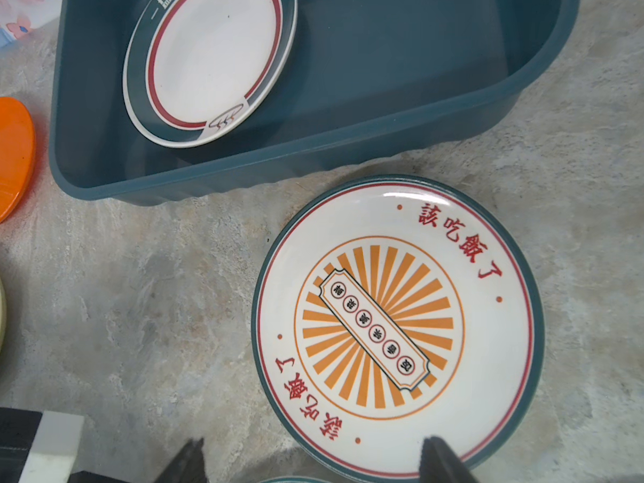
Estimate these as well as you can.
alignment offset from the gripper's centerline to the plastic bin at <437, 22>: 9 cm right / 11 cm up
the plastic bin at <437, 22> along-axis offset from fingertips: 23 cm
